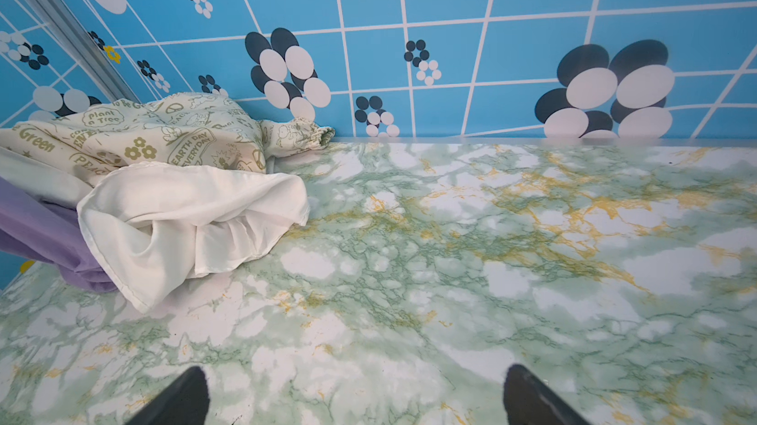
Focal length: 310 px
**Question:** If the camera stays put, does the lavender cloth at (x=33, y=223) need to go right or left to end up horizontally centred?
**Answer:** right

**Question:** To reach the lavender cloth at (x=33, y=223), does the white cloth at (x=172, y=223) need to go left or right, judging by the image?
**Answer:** left

